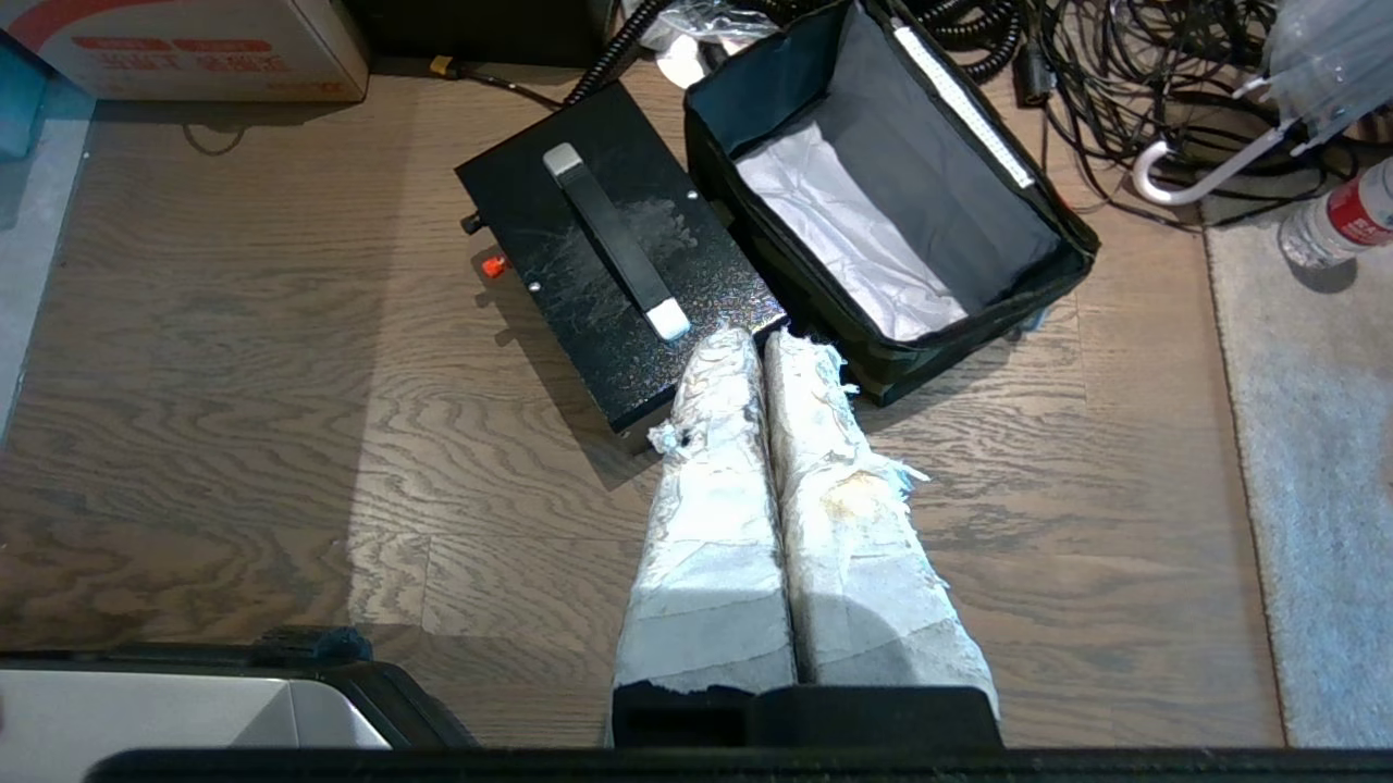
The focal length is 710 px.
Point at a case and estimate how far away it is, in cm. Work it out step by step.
Location: (611, 256)
Edge pixels: (542, 313), (711, 209)
Span in pixels = √((711 - 542)² + (313 - 209)²) = 198 px
Physical span ≈ 16.0 cm
Depth = focal length · physical span / span in pixels = 710 · 16.0 / 198 = 57.4 cm
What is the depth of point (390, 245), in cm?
72.9
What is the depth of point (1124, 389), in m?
0.678
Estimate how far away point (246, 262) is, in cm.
72.8
